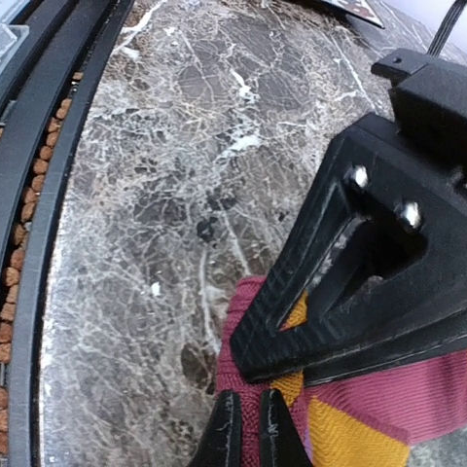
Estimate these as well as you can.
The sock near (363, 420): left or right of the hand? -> right
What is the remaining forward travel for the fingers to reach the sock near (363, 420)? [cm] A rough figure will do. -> 1 cm
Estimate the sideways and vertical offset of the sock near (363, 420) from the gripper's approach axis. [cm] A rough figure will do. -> right: 5 cm, down: 3 cm
